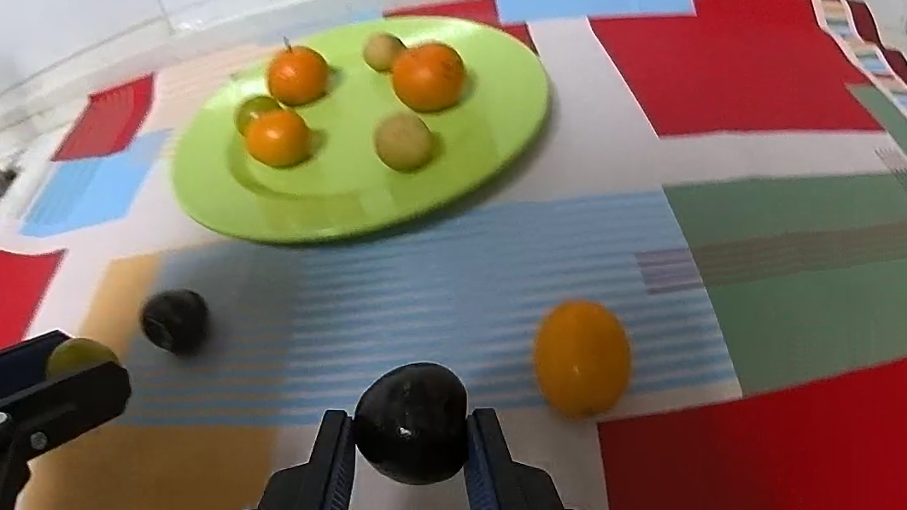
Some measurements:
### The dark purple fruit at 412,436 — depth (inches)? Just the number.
4

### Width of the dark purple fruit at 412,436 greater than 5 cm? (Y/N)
N

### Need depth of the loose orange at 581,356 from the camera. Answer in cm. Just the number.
15

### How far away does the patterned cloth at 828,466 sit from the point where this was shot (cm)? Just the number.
13

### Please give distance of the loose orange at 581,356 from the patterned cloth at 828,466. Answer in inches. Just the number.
4

